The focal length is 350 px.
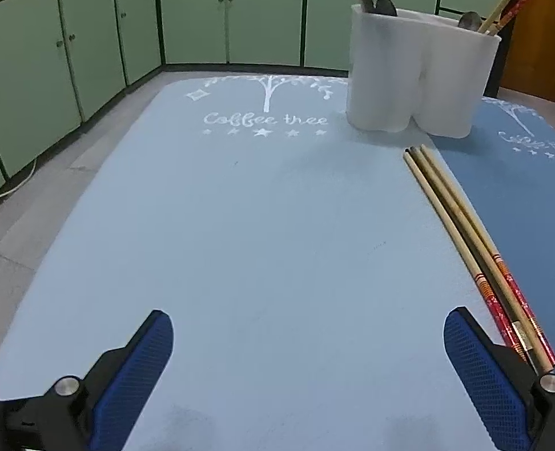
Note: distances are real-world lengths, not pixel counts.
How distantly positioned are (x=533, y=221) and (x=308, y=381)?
0.749 ft

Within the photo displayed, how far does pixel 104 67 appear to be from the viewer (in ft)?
4.929

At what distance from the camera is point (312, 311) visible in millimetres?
187

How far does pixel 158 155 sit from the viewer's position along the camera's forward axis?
30.9 cm

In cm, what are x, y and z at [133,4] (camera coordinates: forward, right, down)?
(158.0, -84.8, -123.0)

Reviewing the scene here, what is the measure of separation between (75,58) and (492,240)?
1.700 meters

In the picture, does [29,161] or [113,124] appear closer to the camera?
[29,161]

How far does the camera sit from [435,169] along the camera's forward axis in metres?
0.287

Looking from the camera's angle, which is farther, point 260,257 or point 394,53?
point 394,53

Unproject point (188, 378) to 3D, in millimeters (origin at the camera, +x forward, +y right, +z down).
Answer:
(158, -45, 75)

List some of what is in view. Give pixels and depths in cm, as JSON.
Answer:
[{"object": "light blue mat", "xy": [252, 252], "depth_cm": 22.1}, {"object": "white two-cup utensil holder", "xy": [420, 72], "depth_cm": 29.8}]

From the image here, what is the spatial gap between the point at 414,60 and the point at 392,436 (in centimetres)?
30.6

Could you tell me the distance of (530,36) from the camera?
1.772 m

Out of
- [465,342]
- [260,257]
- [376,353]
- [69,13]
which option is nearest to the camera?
[465,342]

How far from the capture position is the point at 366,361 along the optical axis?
0.163 metres

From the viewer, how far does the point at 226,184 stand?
275 millimetres

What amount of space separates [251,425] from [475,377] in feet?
0.335

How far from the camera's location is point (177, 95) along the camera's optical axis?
0.413 m
